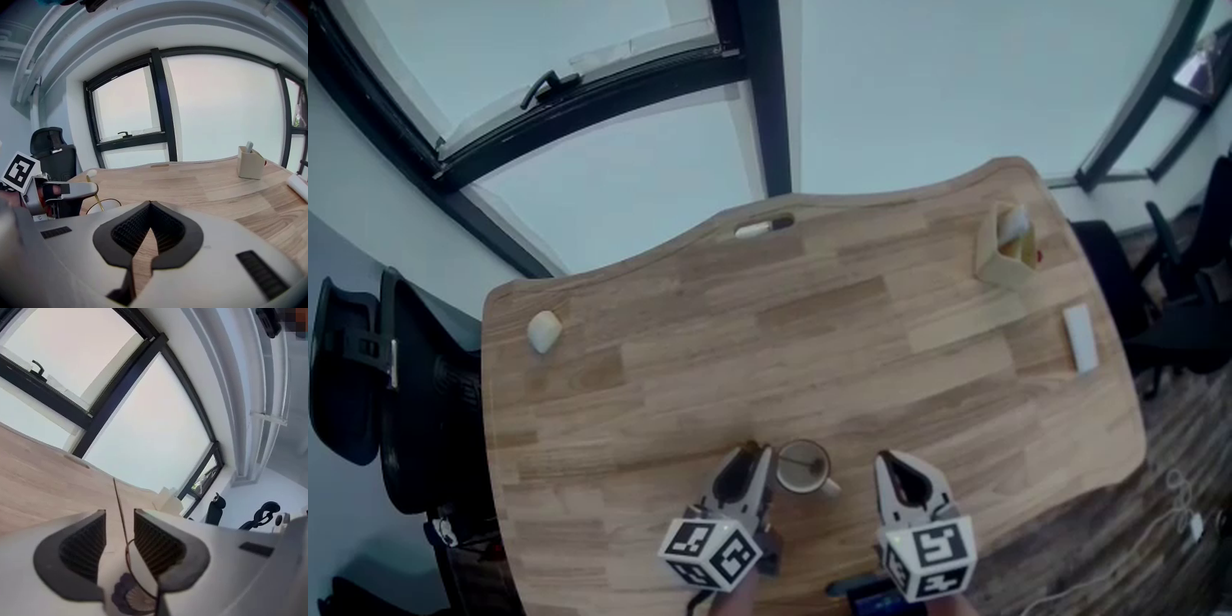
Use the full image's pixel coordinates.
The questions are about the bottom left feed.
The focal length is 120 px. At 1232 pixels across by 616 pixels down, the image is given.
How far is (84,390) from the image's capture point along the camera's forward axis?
59.9 cm

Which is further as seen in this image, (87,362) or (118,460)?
(118,460)

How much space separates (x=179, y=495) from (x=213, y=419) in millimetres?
1078

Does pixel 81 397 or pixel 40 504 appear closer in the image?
pixel 40 504

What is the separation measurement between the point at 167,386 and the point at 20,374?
107.3 cm

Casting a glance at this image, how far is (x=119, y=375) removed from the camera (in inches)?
25.34

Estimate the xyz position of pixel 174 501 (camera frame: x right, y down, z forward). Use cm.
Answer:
(9.6, 17.3, 55.9)

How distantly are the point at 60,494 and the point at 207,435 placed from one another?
1.86m

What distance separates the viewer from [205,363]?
781 mm

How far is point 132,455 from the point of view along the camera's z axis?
104.9 centimetres

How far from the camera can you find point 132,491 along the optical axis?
1.909 ft

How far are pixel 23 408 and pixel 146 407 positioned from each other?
861mm

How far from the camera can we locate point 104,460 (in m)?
0.90

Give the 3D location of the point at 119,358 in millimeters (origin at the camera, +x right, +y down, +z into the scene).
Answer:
(-187, -691, 639)

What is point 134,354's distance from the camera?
0.65m

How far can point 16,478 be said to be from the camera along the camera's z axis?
5.27 inches

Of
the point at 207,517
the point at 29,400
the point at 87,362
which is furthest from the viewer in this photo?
the point at 207,517
